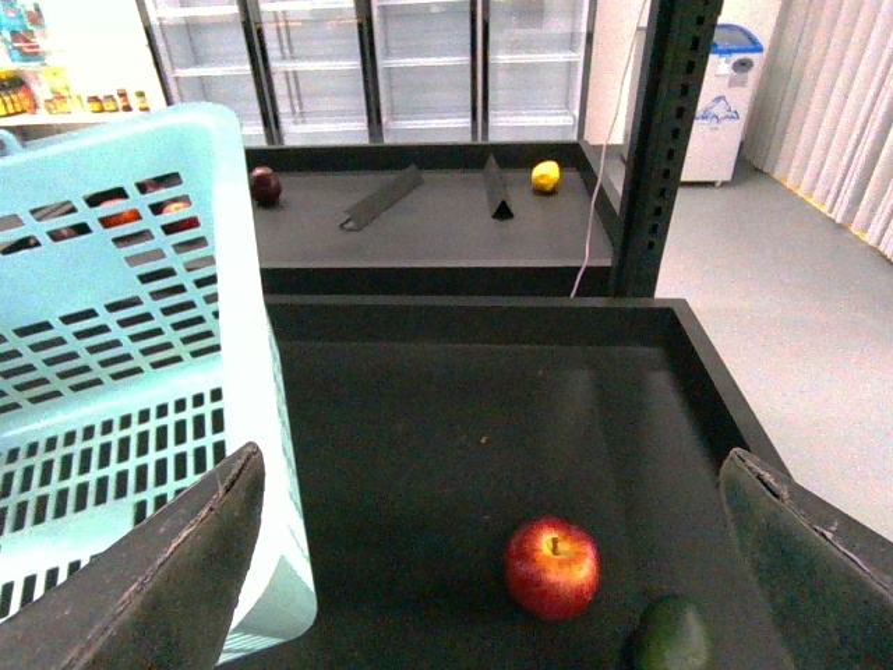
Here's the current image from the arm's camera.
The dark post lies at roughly 68.9 cm from the camera.
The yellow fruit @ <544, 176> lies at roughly 134.9 cm from the camera.
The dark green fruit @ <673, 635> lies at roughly 42.7 cm from the camera.
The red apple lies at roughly 46.6 cm from the camera.
